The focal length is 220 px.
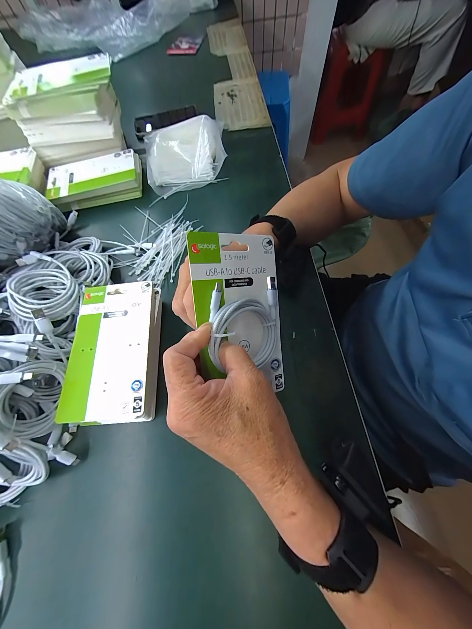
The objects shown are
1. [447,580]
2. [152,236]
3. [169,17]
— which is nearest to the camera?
[447,580]

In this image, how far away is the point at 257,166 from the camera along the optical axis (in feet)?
1.501

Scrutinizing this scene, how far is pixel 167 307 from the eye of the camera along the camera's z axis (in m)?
0.368

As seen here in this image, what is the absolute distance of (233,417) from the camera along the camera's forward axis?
0.508 feet

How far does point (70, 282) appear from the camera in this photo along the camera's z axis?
12.61 inches

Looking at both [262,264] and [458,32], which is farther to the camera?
[458,32]

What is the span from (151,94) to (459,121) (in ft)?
3.184

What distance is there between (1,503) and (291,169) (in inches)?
68.40

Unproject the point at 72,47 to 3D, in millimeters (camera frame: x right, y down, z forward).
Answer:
(-542, -884, 721)

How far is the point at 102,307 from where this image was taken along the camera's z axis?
30.5cm

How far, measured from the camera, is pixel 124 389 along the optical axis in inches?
10.25

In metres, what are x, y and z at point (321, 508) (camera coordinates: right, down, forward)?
(0.058, 0.132, 0.148)

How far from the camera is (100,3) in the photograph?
28.62 inches

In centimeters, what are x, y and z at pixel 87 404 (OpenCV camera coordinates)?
(-17.5, 10.7, 25.7)

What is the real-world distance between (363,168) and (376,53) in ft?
4.621

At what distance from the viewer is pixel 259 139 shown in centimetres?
50.2

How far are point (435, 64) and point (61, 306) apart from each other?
74.13 inches

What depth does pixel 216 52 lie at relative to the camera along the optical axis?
642mm

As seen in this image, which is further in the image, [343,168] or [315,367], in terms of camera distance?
[343,168]

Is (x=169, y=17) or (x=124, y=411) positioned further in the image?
(x=169, y=17)

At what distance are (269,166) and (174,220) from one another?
0.766 ft

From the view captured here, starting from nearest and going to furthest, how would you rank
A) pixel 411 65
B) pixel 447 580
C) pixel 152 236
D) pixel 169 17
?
pixel 447 580
pixel 152 236
pixel 169 17
pixel 411 65

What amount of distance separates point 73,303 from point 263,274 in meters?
0.285
